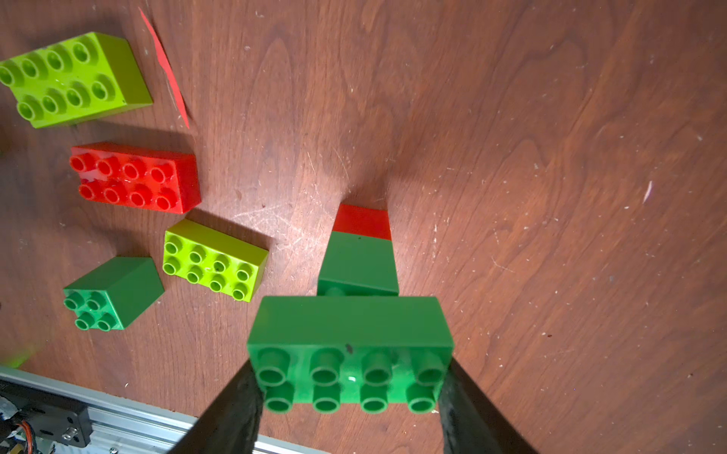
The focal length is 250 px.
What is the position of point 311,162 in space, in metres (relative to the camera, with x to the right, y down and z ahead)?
(-0.024, -0.035, 0.159)

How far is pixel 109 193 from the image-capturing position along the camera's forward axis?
153mm

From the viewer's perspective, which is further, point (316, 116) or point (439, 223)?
point (439, 223)

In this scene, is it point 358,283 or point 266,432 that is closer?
point 266,432

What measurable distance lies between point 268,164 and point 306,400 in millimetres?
123

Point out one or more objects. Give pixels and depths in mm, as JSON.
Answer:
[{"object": "dark green oblong brick", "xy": [351, 333], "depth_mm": 75}]

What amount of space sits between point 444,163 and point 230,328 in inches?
8.20

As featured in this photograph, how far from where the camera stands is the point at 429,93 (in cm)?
14.0

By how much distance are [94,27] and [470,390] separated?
0.231 metres

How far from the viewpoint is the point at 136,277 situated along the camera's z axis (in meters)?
0.182

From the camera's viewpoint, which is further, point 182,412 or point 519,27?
point 182,412

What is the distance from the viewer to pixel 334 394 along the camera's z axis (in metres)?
0.080

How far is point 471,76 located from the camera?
136 mm

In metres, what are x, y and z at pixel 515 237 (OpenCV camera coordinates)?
(0.110, 0.010, 0.170)

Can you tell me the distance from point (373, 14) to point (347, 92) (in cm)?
3.6

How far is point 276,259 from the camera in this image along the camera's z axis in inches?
7.40

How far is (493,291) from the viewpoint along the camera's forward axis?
7.36 inches

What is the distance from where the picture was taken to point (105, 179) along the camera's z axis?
152mm
